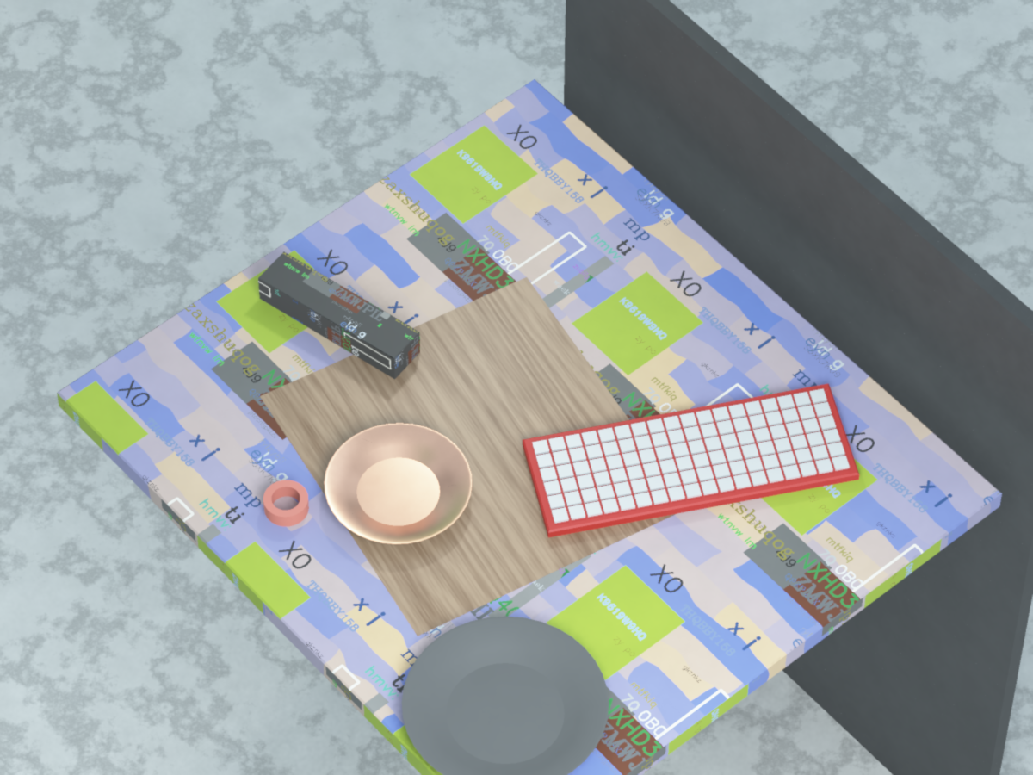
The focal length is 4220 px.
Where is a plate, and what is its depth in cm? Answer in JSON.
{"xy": [505, 700], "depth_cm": 456.0}
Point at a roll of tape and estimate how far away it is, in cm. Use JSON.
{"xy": [286, 491], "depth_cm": 471.4}
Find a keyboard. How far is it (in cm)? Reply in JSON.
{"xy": [689, 460], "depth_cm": 473.2}
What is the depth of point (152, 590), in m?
5.672
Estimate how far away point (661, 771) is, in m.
5.506
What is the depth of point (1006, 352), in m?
4.668
